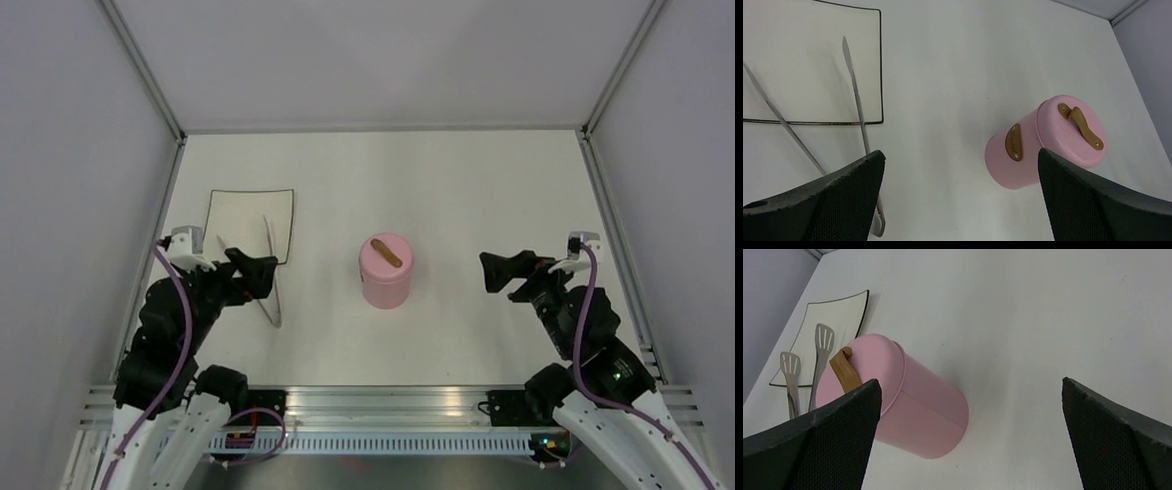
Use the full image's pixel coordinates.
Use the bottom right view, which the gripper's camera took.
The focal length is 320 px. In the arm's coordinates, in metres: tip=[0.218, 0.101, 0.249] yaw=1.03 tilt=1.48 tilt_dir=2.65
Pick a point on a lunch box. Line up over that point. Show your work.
Lunch box: pixel (899, 399)
Where the gripper would land: (1081, 477)
Gap right in the image ≈ -0.137 m
Gap up in the image ≈ 0.065 m
Image right, in the arm's axes = (cos(yaw), sin(yaw)) = (cos(1.03), sin(1.03)) = (0.515, 0.857)
Image up, in the arm's axes = (-sin(yaw), cos(yaw)) = (-0.857, 0.515)
Move = gap right × image right + gap up × image up = -0.137 × (0.515, 0.857) + 0.065 × (-0.857, 0.515) = (-0.126, -0.084) m
Target = tip + move = (0.218, 0.101) + (-0.126, -0.084) = (0.092, 0.017) m
Length of the move = √((-0.126)² + (-0.084)²) = 0.151 m
Lined up to begin with (within 0.02 m)? 0.151 ≥ 0.02, so no
